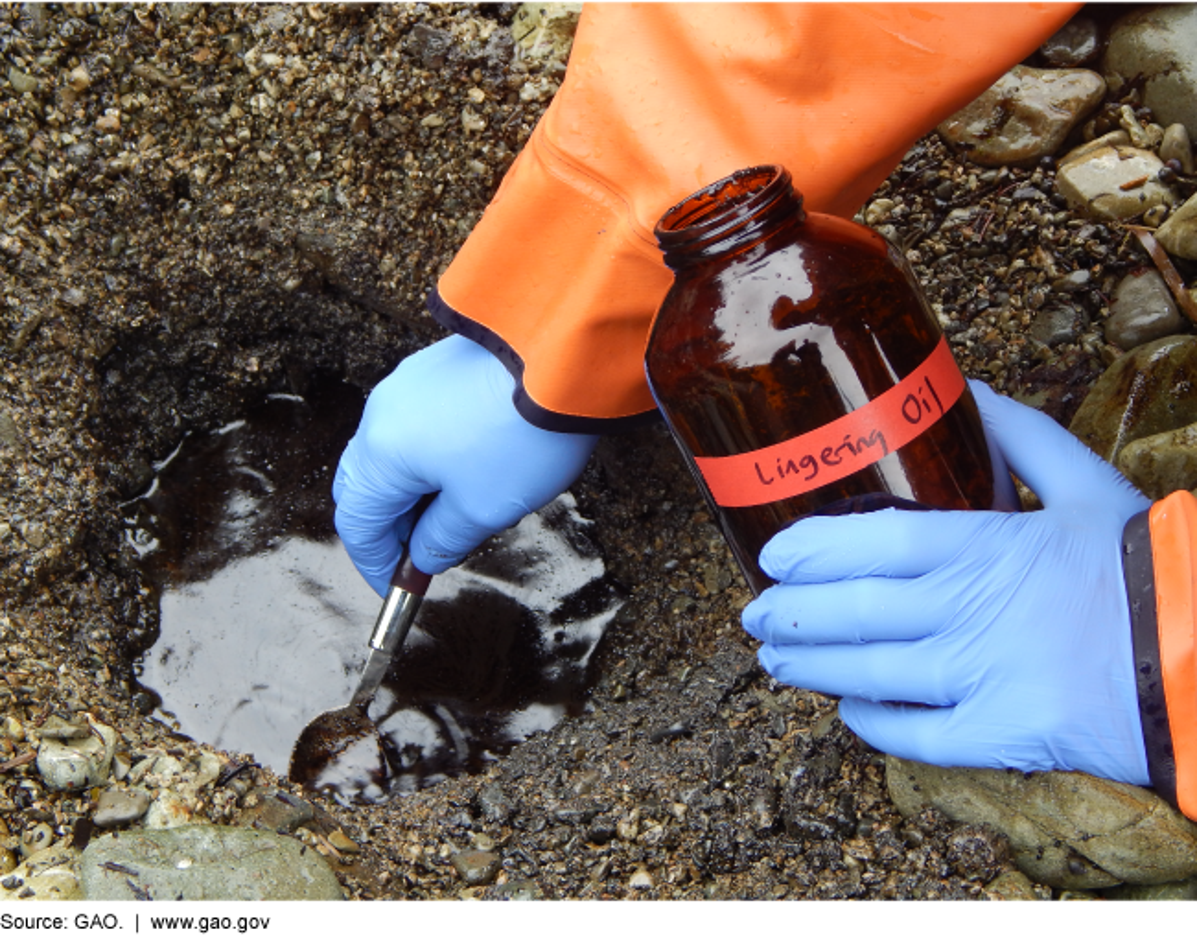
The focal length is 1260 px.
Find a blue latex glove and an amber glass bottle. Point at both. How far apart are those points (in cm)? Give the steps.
Blue latex glove: at (973, 618), depth ~ 44.8 cm
Amber glass bottle: at (803, 369), depth ~ 41.5 cm
Difference across the image ~ 10.8 cm
Depth difference = 44.8 - 41.5 = 3.3 cm
Total distance = sqrt(difference across the image**2 + depth difference**2) = sqrt(10.8**2 + 3.3**2) = 11.3 cm
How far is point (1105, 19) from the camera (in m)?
0.581
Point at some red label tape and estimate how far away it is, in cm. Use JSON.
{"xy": [840, 439], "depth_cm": 41.9}
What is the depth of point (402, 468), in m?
0.582
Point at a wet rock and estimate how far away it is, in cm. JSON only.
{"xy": [205, 866], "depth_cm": 44.9}
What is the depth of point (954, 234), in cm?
59.8
